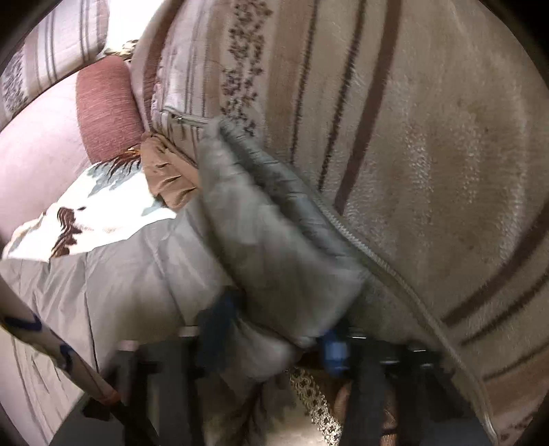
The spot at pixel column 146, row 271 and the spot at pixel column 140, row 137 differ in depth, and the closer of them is the spot at pixel column 146, row 271.
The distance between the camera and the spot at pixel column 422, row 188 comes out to 4.9 cm.
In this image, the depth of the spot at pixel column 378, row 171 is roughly 6.0 cm.
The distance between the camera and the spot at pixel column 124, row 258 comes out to 13.2 cm.
